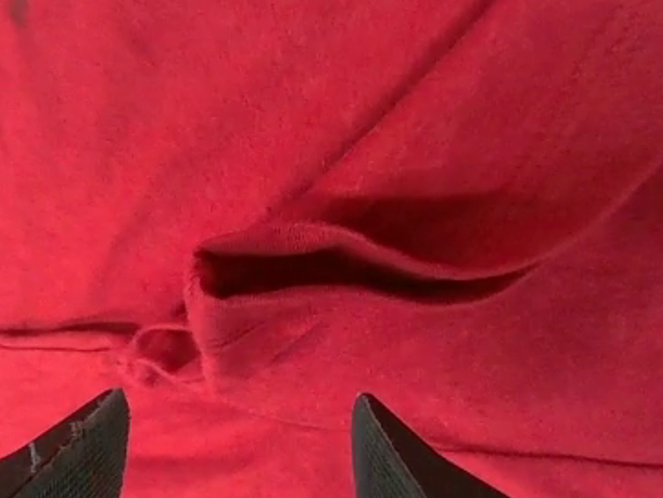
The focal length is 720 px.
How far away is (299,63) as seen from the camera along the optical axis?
0.608 feet

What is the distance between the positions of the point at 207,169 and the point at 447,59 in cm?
7.3

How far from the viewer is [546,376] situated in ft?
0.624

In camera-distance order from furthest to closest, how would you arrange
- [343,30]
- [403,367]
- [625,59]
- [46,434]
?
[403,367], [343,30], [625,59], [46,434]

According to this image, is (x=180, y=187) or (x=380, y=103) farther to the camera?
(x=180, y=187)

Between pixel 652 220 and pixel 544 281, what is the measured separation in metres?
0.028

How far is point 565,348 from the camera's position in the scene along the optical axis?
0.186 m

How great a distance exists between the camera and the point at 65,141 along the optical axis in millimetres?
219

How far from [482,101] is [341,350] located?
3.07 inches

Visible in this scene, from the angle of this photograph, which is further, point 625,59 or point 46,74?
point 46,74

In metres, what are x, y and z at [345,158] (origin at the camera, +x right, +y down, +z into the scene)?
(0.003, -0.023, 0.188)

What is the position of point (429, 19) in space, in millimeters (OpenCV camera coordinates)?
(22, -52, 171)

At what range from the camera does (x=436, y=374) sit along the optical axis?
20.1 cm

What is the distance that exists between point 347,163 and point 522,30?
0.051m

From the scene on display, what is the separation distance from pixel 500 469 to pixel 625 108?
103 millimetres

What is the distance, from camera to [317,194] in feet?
0.632

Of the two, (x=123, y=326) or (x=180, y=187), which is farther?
(x=123, y=326)

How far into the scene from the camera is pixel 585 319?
0.597 feet

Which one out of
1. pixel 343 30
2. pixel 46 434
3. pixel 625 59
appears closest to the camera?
pixel 46 434

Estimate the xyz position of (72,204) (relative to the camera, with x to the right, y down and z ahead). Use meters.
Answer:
(-0.083, -0.015, 0.227)

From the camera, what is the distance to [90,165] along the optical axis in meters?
0.219

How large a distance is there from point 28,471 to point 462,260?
11.7 centimetres

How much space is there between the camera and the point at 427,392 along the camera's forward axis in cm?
20.3
